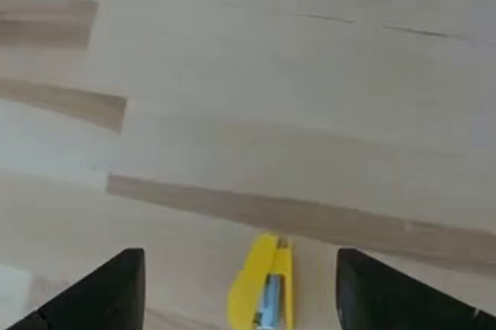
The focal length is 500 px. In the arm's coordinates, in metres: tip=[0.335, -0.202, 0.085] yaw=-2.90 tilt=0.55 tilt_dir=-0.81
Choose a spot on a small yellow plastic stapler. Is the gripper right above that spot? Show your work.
Small yellow plastic stapler: pixel (260, 284)
Where the gripper would land: (291, 258)
Error right in the picture: about -0.012 m
Error up in the picture: about -0.009 m
Picture right, in the arm's axes = (cos(yaw), sin(yaw)) = (cos(-2.90), sin(-2.90)) = (-0.971, -0.239)
Picture up, in the arm's axes = (-sin(yaw), cos(yaw)) = (0.239, -0.971)
Move = error right * picture right + error up * picture up = -0.012 * (-0.971, -0.239) + (-0.009) * (0.239, -0.971) = (0.010, 0.012) m
Goal = tip + move = (0.335, -0.202) + (0.010, 0.012) = (0.345, -0.190) m
Length of the move = sqrt(0.010^2 + 0.012^2) = 0.016 m
Lined up (within 0.02 m)? 0.016 < 0.02, so yes
